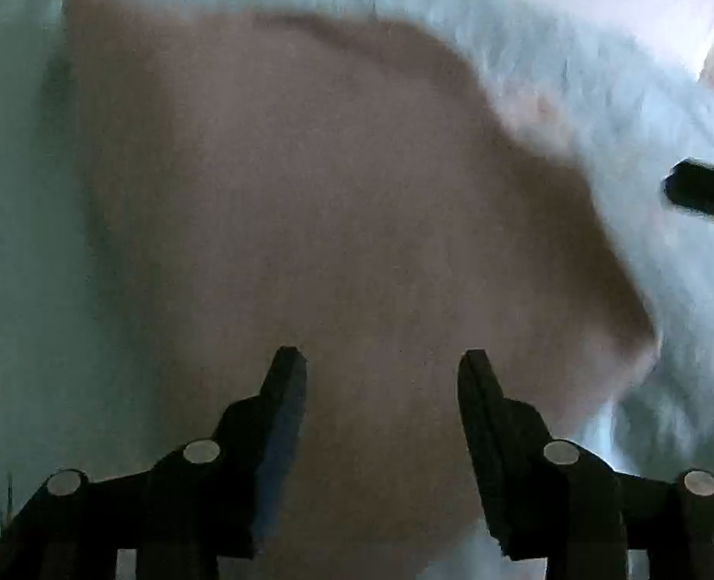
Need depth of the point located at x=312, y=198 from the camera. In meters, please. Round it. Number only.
0.18

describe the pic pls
A blurry wrist-cam view of a dark two-fingered gripper over a large brownish cloth-like item lying on pale blue-green fabric.

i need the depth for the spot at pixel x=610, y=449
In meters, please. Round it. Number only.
0.21

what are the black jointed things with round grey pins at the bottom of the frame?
the gripper's fingers

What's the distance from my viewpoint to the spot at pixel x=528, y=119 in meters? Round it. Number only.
0.39

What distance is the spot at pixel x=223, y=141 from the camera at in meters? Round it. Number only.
0.18

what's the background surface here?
It's a rumpled, pale blue-green fabric surface, possibly bedding.

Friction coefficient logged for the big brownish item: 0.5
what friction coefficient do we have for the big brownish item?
The logged friction coefficient is 0.5.

